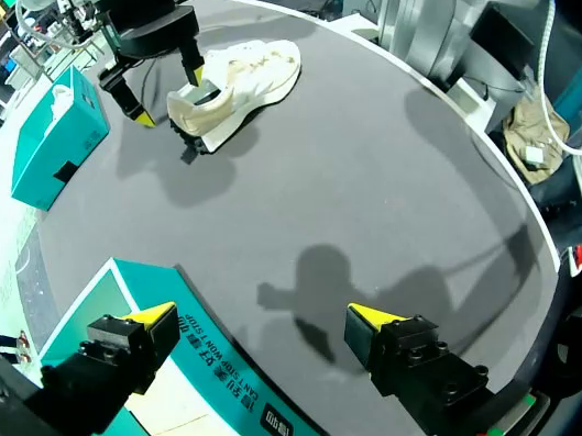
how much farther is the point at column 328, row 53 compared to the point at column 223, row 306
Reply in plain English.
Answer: About 0.128 m further away.
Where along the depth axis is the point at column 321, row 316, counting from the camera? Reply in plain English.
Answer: It's roughly 0.294 m from the lens.
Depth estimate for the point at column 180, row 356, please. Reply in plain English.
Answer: I'd estimate 0.174 m.
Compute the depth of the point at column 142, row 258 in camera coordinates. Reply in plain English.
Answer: Its depth is about 0.326 m.
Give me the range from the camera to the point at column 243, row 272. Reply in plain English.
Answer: That's 0.315 m.
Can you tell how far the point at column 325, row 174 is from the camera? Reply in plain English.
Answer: It's about 0.348 m away.
